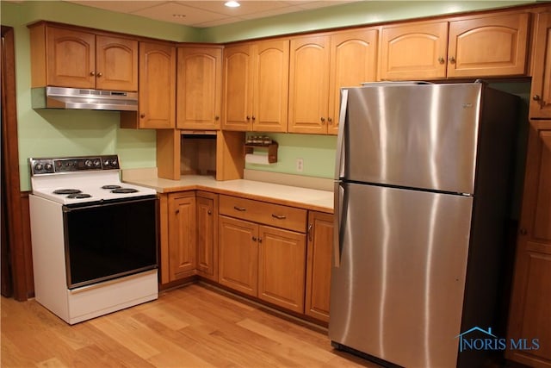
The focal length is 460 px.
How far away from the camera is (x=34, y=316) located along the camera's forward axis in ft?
10.9

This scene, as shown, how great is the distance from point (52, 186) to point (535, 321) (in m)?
3.46

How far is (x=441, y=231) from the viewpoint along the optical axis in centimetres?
237

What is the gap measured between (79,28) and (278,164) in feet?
6.28

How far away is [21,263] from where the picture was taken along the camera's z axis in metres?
3.53

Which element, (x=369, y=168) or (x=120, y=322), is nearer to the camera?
(x=369, y=168)

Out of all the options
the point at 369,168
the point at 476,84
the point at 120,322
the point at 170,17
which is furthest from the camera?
the point at 170,17

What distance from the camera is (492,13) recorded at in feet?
8.59

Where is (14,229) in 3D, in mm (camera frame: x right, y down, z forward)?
(-2000, 349, 3504)

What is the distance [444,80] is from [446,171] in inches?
34.4

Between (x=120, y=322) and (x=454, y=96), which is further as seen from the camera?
(x=120, y=322)

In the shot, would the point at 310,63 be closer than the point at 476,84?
No

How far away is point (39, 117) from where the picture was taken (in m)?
3.55

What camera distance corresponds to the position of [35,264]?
3.54 m

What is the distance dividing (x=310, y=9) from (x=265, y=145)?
1199 millimetres

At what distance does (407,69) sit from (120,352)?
2.55 m

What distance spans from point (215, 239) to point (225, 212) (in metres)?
0.27

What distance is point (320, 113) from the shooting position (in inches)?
134

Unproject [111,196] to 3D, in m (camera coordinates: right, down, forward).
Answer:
(-1.21, 0.09, 3.37)

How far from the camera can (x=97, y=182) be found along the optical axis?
152 inches

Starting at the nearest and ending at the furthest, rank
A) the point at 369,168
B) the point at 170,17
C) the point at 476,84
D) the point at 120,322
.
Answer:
1. the point at 476,84
2. the point at 369,168
3. the point at 120,322
4. the point at 170,17

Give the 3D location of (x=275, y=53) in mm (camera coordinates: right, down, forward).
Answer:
(3, -1049, 3670)

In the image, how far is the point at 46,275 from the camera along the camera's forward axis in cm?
339
